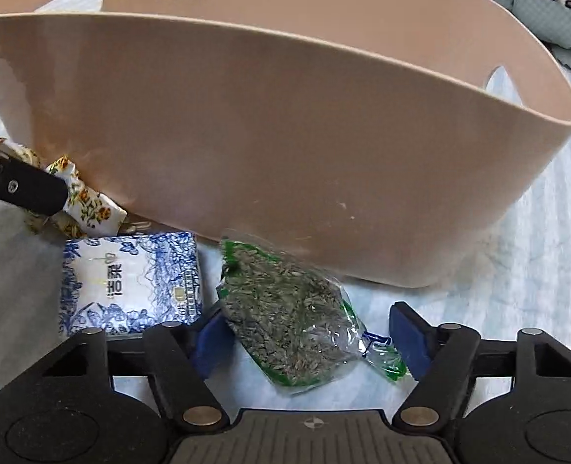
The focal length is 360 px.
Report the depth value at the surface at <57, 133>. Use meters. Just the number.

0.138

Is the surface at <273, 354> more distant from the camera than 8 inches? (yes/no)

No.

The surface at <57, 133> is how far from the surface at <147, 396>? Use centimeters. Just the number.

11.7

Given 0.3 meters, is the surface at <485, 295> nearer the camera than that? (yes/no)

Yes.

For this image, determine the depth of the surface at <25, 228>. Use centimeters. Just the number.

17.2

